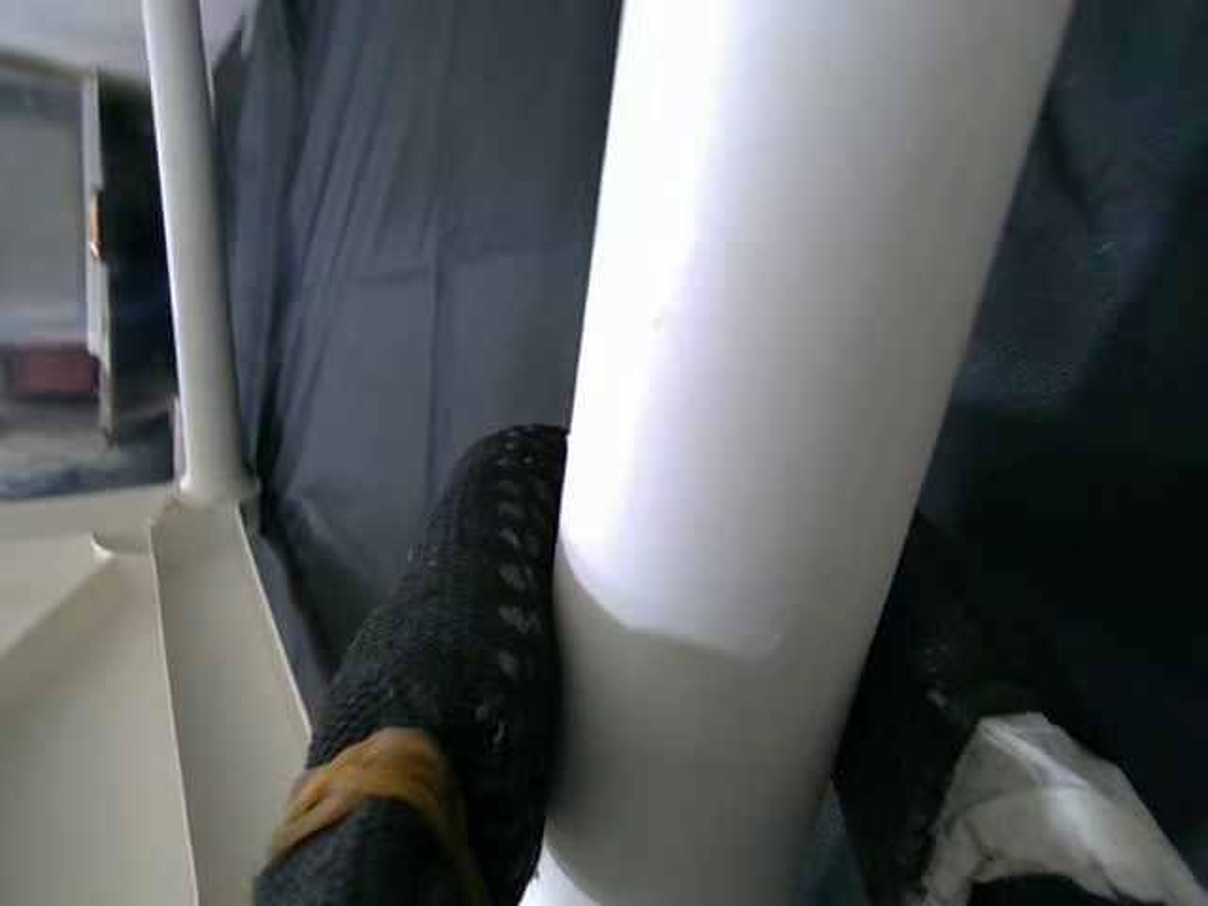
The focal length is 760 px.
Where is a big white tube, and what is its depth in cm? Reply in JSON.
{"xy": [812, 165], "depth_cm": 5.4}
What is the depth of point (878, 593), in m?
0.063
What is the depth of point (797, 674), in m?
0.061
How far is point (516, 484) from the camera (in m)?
0.074
